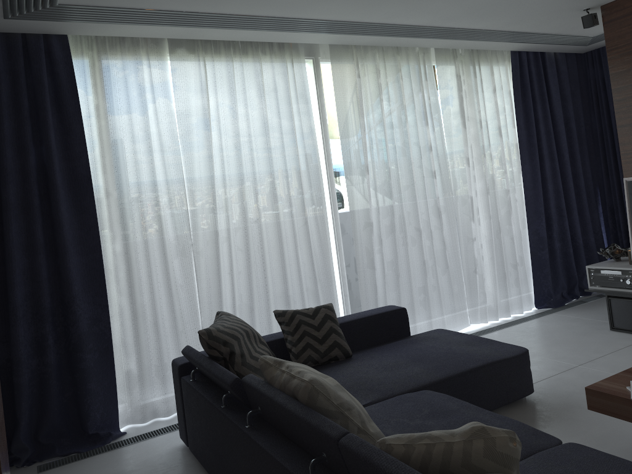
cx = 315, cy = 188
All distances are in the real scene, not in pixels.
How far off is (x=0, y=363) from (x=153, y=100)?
1.87 metres

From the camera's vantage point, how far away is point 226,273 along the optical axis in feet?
12.9

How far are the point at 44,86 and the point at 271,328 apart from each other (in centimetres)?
224

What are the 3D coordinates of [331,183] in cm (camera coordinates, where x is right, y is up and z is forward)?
(12, 4, 448)

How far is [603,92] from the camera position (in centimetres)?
573

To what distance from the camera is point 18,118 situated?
3304mm

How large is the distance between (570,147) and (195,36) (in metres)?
4.09

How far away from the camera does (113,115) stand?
3596 millimetres

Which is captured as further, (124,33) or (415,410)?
(124,33)

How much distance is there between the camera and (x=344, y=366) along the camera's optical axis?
319 centimetres

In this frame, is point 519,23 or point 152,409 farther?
point 519,23

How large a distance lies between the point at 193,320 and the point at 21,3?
2.21 meters

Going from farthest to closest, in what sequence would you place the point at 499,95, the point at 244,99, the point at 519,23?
the point at 499,95 > the point at 519,23 > the point at 244,99

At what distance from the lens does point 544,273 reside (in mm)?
5379

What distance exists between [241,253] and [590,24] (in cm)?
322

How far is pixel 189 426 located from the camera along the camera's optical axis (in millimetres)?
2977

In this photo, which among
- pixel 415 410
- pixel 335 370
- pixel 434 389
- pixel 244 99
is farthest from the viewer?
pixel 244 99

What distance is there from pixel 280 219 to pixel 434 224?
1.49 m

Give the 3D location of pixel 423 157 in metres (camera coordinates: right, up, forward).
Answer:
(0.95, 0.28, 4.83)

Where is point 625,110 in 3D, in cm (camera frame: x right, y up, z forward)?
(235, 59, 414)

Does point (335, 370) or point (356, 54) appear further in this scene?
point (356, 54)

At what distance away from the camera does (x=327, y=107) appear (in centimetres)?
463

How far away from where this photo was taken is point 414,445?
153cm
